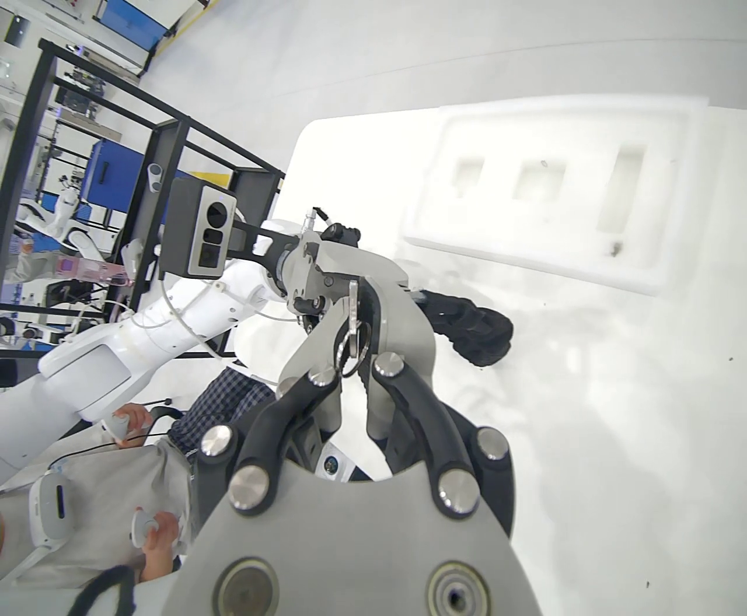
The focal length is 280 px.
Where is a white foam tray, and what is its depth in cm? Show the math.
Position in the image: (576, 186)
Edges: (534, 268), (571, 96)
Span in pixels = sqrt((571 - 534)^2 + (268 - 96)^2) = 176 px
Physical span: about 20.9 cm
Distance from the camera = focal length * physical span / span in pixels = 280 * 20.9 / 176 = 33.2 cm
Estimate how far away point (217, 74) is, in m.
2.575
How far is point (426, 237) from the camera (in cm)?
39.5
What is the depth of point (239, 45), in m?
2.451
